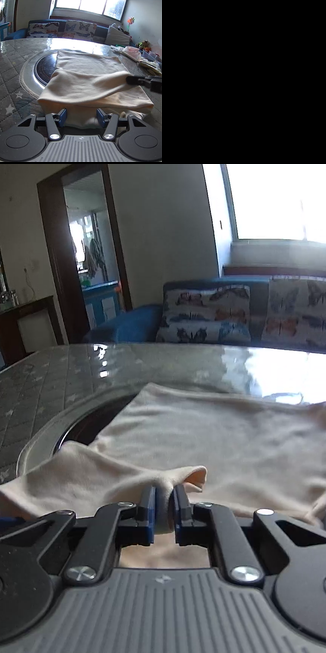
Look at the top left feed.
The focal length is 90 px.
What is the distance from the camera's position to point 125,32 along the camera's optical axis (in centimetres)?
205.2

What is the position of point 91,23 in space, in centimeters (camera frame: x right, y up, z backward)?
(19.9, 116.7, -160.0)

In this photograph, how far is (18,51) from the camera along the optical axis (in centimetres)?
34.4

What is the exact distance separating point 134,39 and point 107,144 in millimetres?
2604

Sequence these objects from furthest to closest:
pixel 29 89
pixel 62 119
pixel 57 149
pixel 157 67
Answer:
pixel 157 67
pixel 29 89
pixel 62 119
pixel 57 149

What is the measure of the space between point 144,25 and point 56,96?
249.3cm

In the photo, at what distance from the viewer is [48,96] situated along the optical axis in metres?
0.151

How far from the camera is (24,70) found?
9.94 inches

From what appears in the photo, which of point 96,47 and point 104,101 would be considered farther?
point 96,47

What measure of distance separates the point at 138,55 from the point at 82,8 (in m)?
2.507

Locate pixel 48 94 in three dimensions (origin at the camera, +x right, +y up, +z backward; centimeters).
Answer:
(-5.7, -2.4, -15.3)

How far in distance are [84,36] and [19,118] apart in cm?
180.1

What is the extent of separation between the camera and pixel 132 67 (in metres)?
0.423

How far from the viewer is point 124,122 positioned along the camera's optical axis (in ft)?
0.277

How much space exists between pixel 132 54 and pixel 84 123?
0.543m

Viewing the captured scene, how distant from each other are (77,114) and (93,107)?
0.031 meters

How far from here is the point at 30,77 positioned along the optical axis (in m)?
0.237

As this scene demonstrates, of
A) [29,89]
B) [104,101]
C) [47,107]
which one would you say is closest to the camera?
[47,107]

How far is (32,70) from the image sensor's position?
0.260 meters

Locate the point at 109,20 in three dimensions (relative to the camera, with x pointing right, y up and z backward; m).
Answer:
(0.821, 1.826, -2.221)

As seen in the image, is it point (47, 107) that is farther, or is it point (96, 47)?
point (96, 47)

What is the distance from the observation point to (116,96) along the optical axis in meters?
0.217

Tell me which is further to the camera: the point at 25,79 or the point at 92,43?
the point at 92,43
